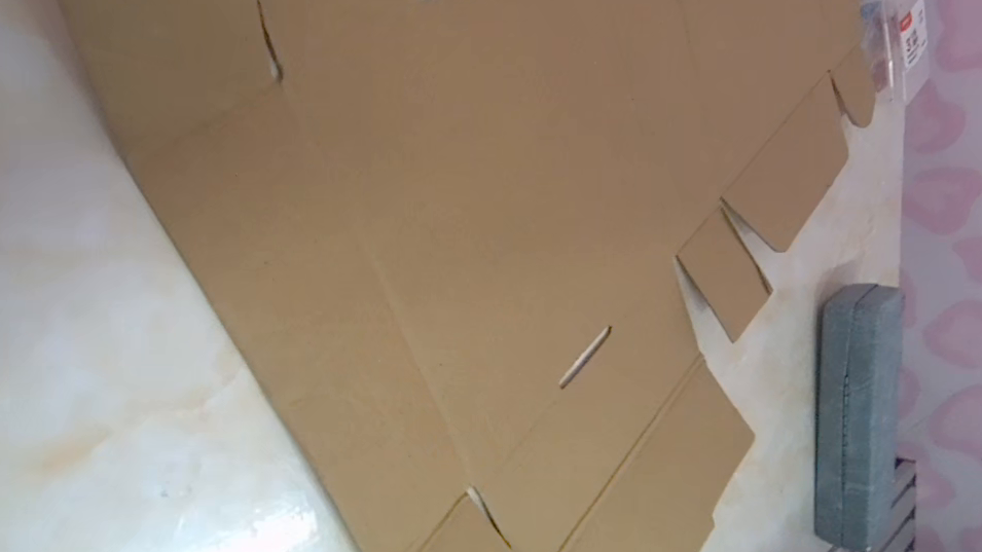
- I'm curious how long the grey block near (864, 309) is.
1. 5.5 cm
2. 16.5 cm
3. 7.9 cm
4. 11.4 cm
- 2
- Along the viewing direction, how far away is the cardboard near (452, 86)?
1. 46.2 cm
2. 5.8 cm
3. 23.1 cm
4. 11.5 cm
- 3
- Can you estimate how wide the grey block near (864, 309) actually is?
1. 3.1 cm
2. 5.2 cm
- 2
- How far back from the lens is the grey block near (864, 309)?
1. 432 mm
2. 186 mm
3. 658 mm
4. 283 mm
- 1
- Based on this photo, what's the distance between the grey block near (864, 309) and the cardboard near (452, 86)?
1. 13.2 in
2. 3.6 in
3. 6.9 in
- 1
